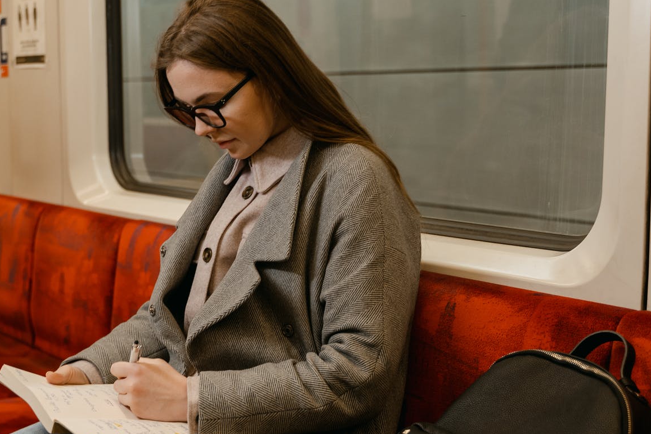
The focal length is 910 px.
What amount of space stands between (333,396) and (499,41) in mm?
1013

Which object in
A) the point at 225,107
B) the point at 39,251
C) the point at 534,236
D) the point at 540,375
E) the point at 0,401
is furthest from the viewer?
the point at 39,251

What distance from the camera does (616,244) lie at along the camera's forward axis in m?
1.66

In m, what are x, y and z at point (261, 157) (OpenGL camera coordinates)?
(-0.12, 0.12, -1.76)

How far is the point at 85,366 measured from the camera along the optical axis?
186 centimetres

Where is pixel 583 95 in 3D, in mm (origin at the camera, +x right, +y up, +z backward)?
(529, 249, -1930)

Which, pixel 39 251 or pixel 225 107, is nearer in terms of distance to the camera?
pixel 225 107

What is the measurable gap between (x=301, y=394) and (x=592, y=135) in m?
0.86

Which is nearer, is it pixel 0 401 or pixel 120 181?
pixel 0 401

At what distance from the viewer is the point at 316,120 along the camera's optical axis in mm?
1705

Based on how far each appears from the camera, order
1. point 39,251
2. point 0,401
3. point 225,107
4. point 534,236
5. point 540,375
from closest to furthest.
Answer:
point 540,375
point 225,107
point 534,236
point 0,401
point 39,251

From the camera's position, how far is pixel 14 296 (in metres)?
3.11

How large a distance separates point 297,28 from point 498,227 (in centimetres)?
95

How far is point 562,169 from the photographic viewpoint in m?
1.98

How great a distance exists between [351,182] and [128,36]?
1.95m

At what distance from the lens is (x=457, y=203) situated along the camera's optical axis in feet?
7.31

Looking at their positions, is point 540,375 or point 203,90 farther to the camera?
point 203,90

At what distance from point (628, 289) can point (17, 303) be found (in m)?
2.17

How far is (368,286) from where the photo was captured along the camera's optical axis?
4.93 ft

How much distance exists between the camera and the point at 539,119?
2030mm

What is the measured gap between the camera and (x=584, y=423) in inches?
50.6

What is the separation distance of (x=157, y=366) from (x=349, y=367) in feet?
1.13

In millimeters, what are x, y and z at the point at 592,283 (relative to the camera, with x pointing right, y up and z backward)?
(483, -122, -1702)
